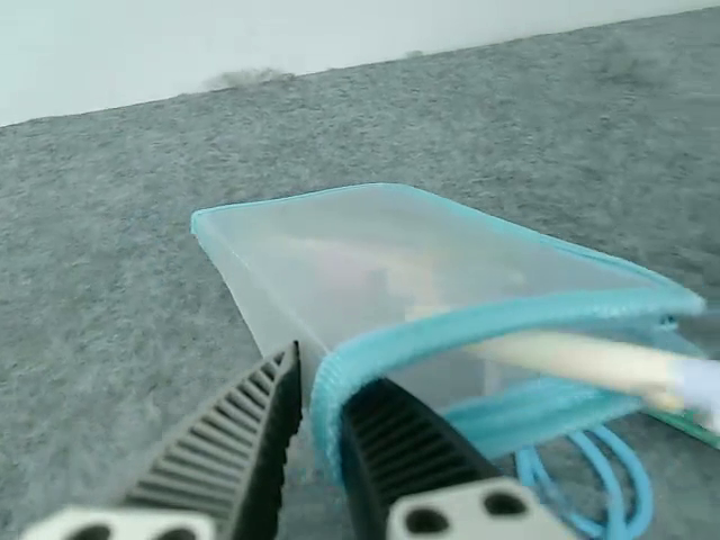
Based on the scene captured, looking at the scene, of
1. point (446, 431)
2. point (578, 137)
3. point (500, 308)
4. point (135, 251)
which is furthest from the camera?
point (578, 137)

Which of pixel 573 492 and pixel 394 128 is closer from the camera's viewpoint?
pixel 573 492

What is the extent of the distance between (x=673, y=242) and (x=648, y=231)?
14 mm

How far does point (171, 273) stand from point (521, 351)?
21.4 centimetres

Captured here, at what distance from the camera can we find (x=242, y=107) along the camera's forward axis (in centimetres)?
40.9

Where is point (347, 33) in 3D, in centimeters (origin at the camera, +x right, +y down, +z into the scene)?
(-1.0, -21.1, 45.0)

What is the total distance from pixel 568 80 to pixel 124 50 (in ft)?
1.18

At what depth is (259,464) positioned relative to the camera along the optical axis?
87 millimetres

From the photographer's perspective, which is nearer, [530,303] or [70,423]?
[530,303]

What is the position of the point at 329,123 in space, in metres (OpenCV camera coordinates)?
(-0.023, -0.114, 0.390)

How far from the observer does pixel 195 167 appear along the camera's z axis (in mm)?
354

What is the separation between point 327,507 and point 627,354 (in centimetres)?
13.4

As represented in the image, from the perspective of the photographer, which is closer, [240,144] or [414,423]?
[414,423]

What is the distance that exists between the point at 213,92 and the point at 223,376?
0.28 meters

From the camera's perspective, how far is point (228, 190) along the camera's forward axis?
1.104 ft

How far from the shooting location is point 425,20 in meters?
0.47

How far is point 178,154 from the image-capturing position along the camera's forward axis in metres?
0.36

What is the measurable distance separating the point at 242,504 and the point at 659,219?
0.31m

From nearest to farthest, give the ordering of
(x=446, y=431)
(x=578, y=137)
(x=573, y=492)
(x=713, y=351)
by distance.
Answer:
(x=446, y=431)
(x=573, y=492)
(x=713, y=351)
(x=578, y=137)

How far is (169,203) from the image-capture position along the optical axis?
0.33m

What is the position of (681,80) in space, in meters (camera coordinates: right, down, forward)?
(0.262, -0.155, 0.412)

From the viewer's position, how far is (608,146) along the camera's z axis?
0.36 meters

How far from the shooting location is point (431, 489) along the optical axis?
81 millimetres
